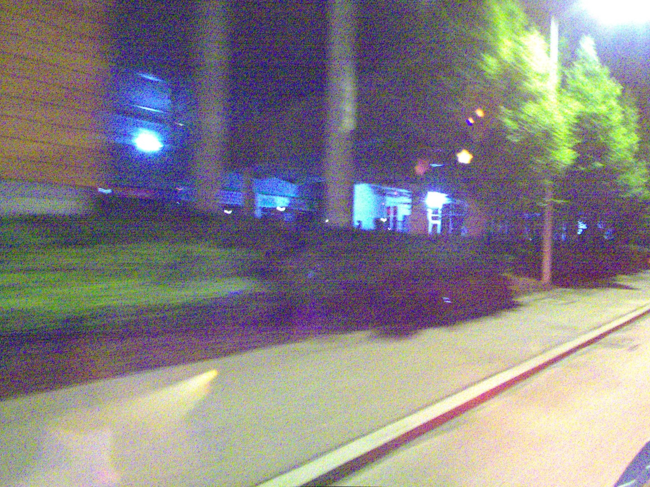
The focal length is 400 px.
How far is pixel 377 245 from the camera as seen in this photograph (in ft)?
30.4

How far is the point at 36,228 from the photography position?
223 inches

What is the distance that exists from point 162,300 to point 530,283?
958 cm

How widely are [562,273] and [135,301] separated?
12932 mm

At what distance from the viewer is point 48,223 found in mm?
6498

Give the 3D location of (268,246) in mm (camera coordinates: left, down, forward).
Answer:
(1067, 49, 7715)

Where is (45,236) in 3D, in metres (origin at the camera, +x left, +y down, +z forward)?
(3.96, -0.09, 5.87)

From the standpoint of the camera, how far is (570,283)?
39.7 ft

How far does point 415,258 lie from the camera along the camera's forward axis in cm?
839

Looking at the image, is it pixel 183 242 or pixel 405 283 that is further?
pixel 405 283

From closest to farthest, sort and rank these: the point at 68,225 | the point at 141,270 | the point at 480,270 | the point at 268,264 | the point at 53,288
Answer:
the point at 53,288 < the point at 141,270 < the point at 68,225 < the point at 268,264 < the point at 480,270

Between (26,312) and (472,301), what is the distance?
24.5ft

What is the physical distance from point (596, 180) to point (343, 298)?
1066cm

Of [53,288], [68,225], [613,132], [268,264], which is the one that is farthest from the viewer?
[613,132]

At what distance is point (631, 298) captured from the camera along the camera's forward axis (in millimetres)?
9536

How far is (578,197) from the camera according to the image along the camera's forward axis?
11592mm

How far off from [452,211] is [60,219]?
9.00 meters

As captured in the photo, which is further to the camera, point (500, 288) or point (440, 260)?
point (500, 288)

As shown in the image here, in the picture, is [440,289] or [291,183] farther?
[291,183]

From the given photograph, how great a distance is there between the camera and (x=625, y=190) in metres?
14.3

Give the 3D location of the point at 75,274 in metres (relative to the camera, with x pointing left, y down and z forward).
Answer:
(3.13, 0.38, 5.20)

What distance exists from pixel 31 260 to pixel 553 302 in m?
9.53

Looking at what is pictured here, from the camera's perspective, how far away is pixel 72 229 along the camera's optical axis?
235 inches
